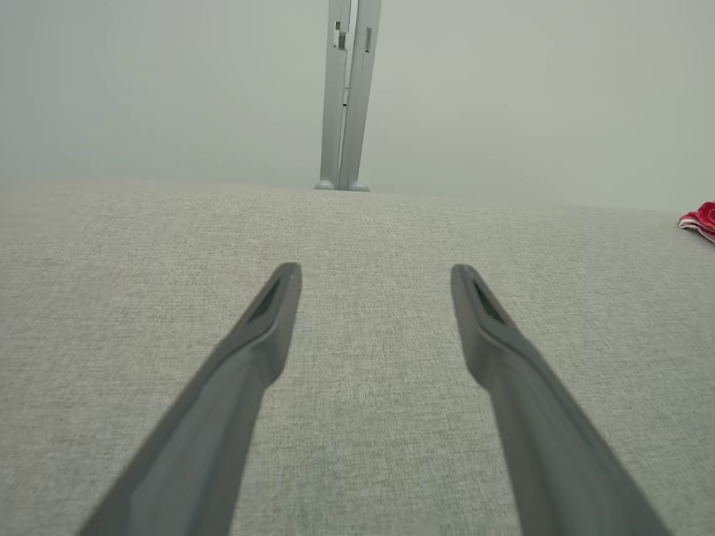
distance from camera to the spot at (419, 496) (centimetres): 14.8
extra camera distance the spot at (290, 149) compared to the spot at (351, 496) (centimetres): 50.6
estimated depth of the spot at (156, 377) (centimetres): 17.5
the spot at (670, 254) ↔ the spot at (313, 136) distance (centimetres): 53.9
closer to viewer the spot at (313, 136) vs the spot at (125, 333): spot at (125, 333)
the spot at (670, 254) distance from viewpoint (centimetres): 34.2
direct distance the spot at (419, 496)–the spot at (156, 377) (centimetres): 13.1
